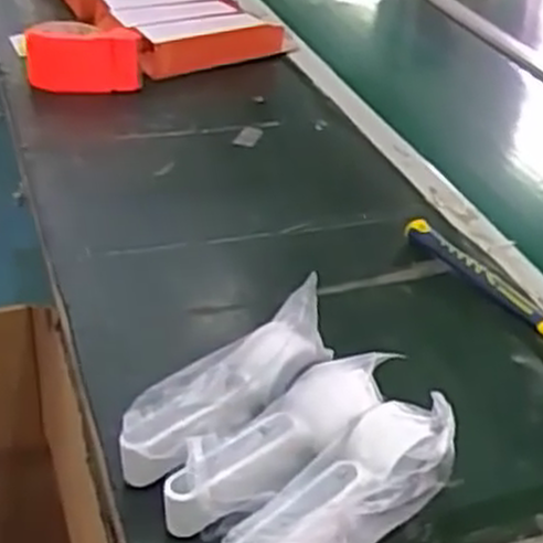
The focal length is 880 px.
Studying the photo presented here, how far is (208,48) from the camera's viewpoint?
116.4cm

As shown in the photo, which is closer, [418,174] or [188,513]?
[188,513]

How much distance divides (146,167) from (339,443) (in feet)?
1.595

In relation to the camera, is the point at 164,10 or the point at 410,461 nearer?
the point at 410,461

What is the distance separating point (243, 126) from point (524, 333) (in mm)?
460

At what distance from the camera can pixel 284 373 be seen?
0.639m

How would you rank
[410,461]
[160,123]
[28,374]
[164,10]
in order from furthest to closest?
[164,10] > [160,123] > [28,374] > [410,461]

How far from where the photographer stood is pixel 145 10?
1232 millimetres

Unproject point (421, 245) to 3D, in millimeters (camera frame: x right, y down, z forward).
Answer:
(145, -25, 851)

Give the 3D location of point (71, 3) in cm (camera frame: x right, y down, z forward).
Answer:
(-30.7, -41.0, 134.4)

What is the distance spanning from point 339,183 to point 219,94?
0.802 ft

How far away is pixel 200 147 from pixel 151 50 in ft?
0.701

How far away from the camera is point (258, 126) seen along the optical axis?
3.516ft

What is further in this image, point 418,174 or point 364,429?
point 418,174

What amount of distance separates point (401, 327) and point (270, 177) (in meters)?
0.291

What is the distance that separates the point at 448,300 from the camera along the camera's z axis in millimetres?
796

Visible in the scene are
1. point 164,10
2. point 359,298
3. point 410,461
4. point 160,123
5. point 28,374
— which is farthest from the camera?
point 164,10

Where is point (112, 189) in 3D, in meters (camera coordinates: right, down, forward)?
(-0.168, -0.087, 0.932)

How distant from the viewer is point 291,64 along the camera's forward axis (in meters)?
1.233

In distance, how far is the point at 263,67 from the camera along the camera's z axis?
122.5 centimetres

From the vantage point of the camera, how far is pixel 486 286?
2.621ft

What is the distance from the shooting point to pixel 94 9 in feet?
4.175

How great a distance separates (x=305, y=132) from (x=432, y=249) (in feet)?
0.942
